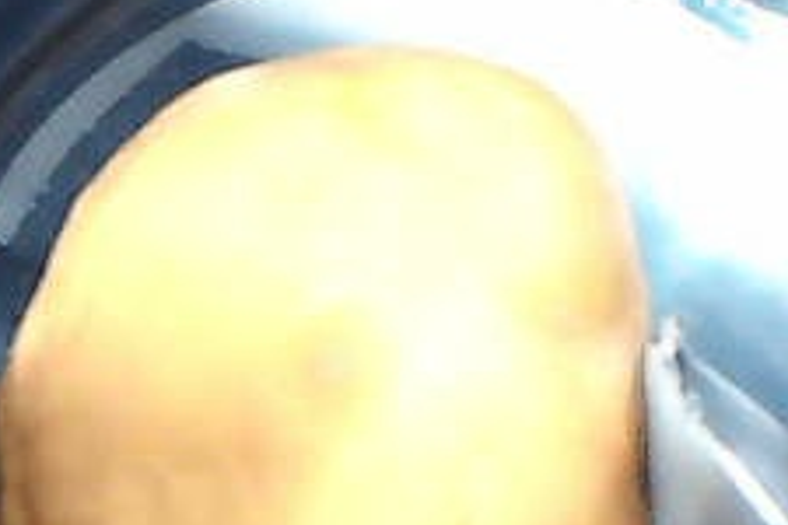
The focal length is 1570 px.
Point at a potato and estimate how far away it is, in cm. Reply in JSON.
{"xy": [323, 509], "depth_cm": 11.4}
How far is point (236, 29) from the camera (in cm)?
21.4
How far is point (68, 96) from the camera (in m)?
0.21
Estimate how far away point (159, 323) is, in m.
0.12
